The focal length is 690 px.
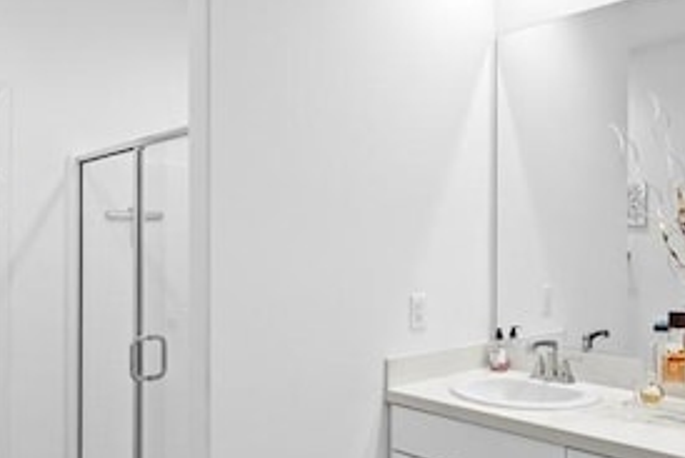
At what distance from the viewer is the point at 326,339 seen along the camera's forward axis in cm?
211

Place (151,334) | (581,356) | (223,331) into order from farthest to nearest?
(151,334)
(581,356)
(223,331)

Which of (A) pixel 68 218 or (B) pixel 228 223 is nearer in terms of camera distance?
(B) pixel 228 223

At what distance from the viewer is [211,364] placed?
1.88 meters

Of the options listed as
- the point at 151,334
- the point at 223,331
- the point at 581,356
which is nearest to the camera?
the point at 223,331

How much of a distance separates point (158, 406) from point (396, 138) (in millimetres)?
1527

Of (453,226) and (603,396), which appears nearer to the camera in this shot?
(603,396)

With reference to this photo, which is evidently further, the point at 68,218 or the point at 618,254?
the point at 68,218

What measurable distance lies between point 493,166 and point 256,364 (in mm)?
1196

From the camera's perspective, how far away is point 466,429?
6.47ft

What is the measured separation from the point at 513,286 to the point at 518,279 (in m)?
0.04

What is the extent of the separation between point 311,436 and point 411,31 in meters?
1.35

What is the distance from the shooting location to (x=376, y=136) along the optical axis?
2.25 m

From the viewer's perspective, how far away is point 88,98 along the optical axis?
3411 millimetres

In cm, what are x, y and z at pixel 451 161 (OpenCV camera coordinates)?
(40, -24, 247)

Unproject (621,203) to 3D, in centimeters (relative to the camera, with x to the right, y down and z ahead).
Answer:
(94, -8, 219)

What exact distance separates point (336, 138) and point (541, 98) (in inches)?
32.6

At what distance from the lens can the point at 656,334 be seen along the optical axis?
2052 mm

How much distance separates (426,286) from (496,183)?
52cm

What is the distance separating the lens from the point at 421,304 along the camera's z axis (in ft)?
7.71

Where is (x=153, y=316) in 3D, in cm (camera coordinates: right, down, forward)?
(-73, 35, 296)

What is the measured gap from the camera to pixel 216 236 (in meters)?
1.89

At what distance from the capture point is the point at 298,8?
207 cm
